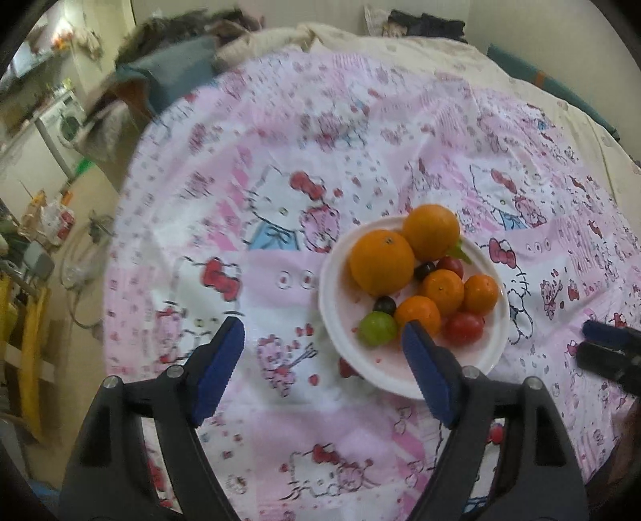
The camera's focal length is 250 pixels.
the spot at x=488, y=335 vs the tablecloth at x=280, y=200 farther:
tablecloth at x=280, y=200
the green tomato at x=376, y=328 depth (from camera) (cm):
19.8
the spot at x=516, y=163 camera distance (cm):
33.8
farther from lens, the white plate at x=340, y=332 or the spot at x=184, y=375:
white plate at x=340, y=332
